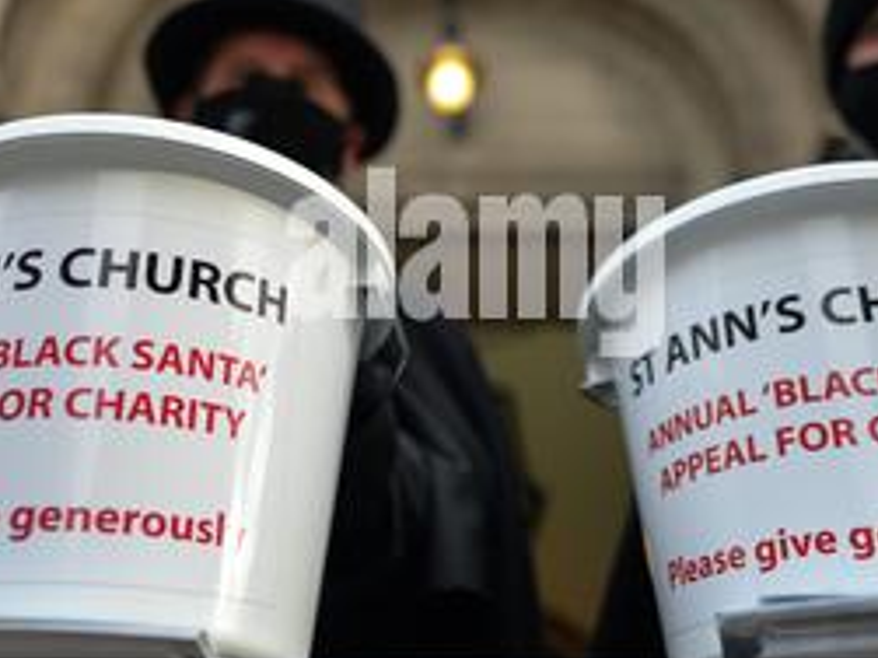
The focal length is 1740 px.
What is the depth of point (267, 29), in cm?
159.8
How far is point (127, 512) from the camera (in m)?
0.88
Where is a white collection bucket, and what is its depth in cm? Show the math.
Position in the image: (127, 383)
Edge pixels: (78, 628), (169, 124)
Size in the image = √((169 - 78)² + (628 - 124)²) = 512 px
Real size ≈ 26.8 cm
Distance from the camera = focal length · real size / size in the image = 1740 · 26.8 / 512 = 91.1 cm
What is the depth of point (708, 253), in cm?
97.1
